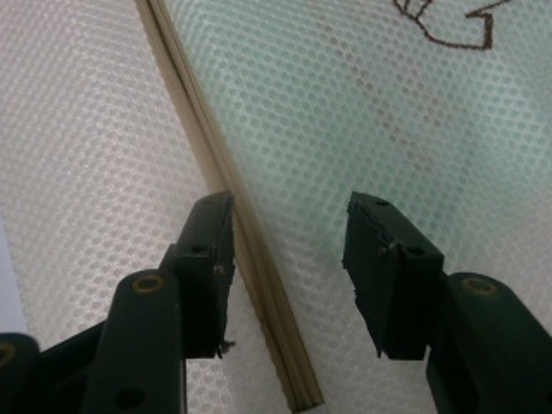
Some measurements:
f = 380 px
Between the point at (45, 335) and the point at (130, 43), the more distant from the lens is the point at (130, 43).
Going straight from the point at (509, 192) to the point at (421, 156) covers 3.6 centimeters.
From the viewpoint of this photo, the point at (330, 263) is 13.9 centimeters away.
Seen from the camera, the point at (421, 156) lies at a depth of 15.1 centimeters.
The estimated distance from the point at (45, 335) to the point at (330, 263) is 10.3 centimeters.
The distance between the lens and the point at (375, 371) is 12.5 centimeters.
